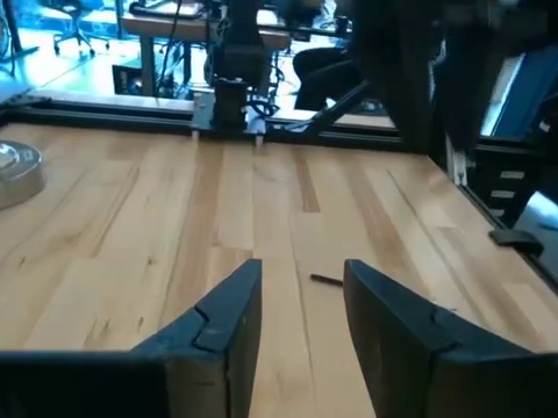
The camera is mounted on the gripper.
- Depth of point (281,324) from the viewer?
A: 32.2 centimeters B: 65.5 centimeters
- A: 32.2 centimeters
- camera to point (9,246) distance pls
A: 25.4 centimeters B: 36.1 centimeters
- B: 36.1 centimeters
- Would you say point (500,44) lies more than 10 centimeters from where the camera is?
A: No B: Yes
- B: Yes
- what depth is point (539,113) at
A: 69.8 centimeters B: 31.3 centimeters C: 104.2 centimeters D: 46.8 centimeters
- A: 69.8 centimeters
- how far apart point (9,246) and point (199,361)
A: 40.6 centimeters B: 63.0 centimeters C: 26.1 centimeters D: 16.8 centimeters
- A: 40.6 centimeters
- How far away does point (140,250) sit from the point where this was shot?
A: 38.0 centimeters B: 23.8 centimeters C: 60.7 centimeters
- A: 38.0 centimeters
